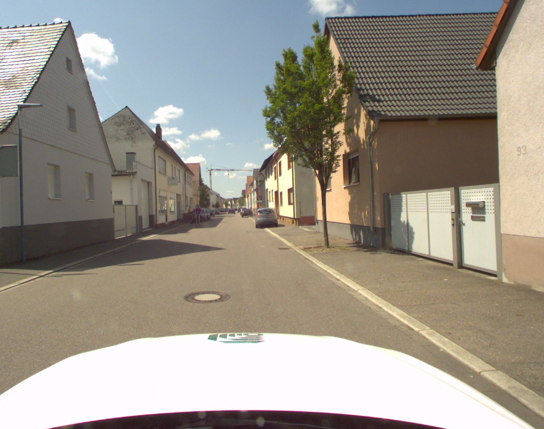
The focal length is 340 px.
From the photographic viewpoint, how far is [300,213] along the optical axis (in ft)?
80.6

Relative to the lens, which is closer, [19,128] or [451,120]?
[19,128]

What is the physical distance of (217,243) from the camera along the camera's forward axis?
47.6ft

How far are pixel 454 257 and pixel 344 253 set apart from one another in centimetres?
320

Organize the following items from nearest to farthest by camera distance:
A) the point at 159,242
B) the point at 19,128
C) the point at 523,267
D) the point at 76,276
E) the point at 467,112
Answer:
the point at 523,267, the point at 76,276, the point at 19,128, the point at 467,112, the point at 159,242

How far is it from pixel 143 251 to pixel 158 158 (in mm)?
17830

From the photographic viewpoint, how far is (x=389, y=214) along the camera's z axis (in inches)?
439

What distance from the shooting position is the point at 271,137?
12.7m

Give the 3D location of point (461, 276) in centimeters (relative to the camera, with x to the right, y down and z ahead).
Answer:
(357, 117, 710)

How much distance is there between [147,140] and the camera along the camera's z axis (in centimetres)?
2660

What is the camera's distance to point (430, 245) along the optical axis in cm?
906

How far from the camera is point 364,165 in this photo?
12283 mm

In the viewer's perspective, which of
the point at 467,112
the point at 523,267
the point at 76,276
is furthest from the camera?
the point at 467,112

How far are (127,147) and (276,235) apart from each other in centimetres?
1611

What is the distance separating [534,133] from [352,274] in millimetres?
3916

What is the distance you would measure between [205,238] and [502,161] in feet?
42.2

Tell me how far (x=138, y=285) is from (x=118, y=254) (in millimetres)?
6014

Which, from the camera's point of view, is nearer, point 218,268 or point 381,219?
point 218,268

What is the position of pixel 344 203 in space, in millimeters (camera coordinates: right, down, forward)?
(2887, -475, 14543)

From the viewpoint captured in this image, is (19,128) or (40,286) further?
(19,128)

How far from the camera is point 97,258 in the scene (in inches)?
424

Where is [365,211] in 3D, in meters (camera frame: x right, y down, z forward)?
(3.18, -0.11, 12.46)

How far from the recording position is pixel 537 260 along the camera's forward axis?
5.97 metres
